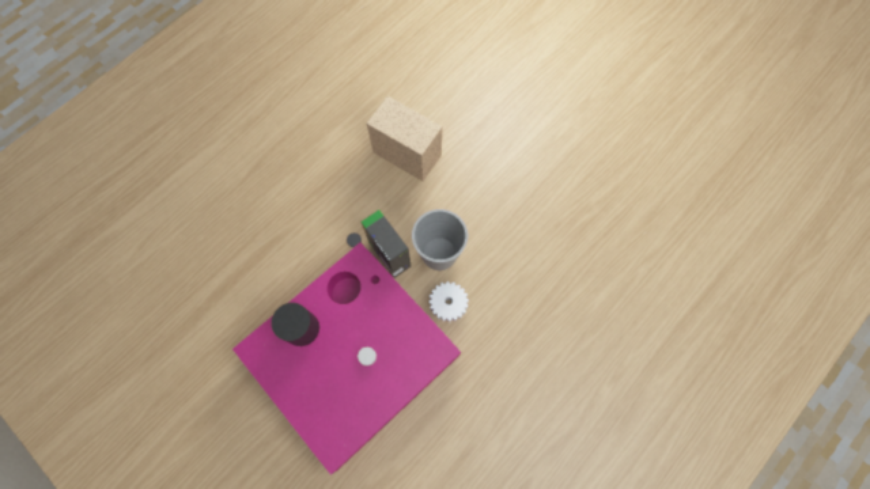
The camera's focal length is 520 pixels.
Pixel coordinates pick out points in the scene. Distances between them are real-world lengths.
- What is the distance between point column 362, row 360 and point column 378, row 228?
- ~157 mm.
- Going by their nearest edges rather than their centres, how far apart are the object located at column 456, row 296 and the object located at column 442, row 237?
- ~19 mm.
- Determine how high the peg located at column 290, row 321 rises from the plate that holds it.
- ~53 mm.
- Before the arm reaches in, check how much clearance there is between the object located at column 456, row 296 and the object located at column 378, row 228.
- ~46 mm.
